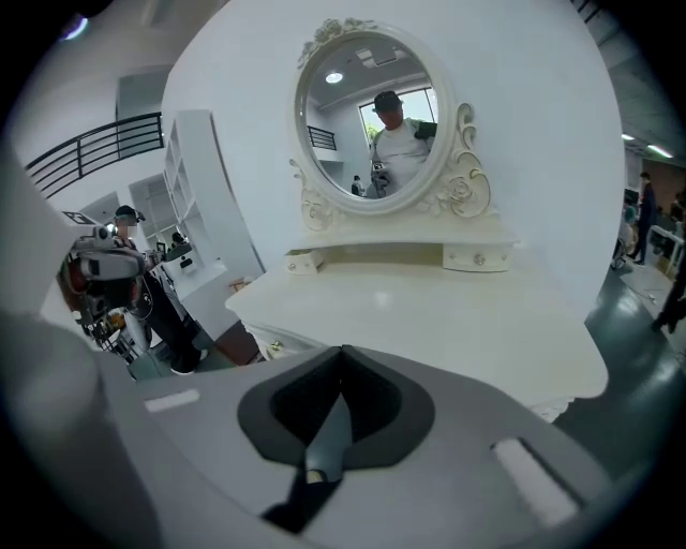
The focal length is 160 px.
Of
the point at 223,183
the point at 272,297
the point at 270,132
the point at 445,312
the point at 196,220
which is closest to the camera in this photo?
the point at 445,312

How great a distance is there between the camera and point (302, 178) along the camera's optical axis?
0.57 meters

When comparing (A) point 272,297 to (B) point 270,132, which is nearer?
(A) point 272,297

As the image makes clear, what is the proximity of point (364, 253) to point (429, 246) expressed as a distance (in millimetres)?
231

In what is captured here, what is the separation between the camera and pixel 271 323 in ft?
1.23

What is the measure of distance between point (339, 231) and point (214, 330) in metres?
1.05

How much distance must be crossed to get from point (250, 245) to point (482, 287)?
51.78 inches

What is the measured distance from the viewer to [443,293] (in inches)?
12.60

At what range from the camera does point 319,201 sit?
596mm

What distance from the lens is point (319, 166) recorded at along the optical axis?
547 millimetres

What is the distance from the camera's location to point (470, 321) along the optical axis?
0.24 m

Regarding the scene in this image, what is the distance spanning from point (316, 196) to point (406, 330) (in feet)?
1.83

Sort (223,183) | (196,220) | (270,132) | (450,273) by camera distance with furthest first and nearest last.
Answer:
1. (196,220)
2. (223,183)
3. (270,132)
4. (450,273)

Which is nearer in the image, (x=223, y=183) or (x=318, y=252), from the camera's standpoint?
(x=318, y=252)

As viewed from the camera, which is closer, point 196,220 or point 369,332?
point 369,332

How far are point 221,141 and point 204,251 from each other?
1049mm

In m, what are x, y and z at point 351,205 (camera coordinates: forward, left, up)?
(0.539, -0.025, 0.230)

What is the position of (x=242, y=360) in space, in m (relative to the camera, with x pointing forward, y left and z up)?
(0.709, 0.532, -0.471)

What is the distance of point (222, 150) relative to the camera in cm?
78.8

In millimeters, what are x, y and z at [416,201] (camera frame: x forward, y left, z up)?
(435, -215, 209)

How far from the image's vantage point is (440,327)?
25.0 cm

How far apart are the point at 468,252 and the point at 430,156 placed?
276 millimetres

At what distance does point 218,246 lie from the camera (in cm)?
90.3
